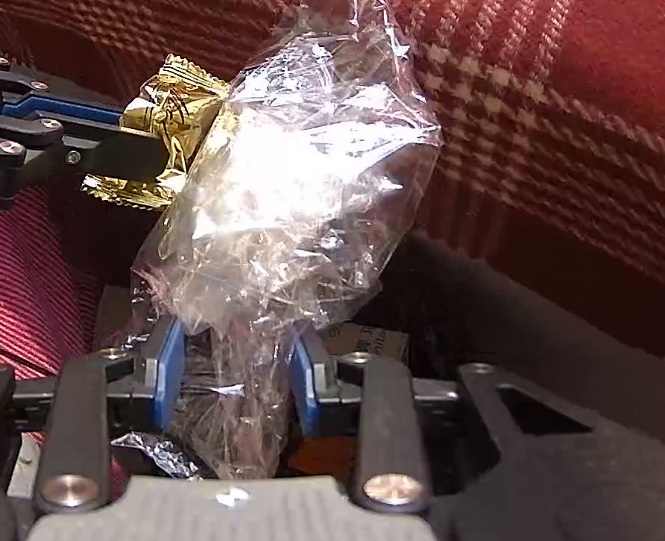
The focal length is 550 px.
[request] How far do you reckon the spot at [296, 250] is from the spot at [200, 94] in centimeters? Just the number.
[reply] 8.2
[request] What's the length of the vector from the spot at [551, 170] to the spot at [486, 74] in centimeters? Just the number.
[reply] 4.7
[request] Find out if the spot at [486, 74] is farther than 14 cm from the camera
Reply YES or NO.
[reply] YES
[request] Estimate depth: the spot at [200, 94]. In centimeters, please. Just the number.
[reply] 18.8
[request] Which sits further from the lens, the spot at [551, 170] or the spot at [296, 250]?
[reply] spot at [551, 170]
